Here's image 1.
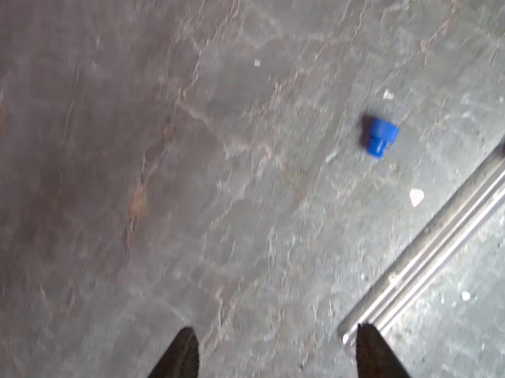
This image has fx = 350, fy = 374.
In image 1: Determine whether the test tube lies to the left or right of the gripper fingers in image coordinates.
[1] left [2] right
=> 2
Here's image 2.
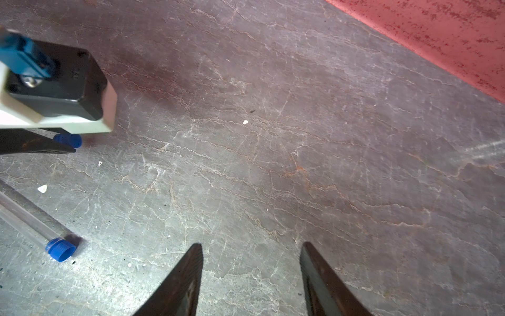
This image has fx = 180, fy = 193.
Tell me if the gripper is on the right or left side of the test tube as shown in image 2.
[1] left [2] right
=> 2
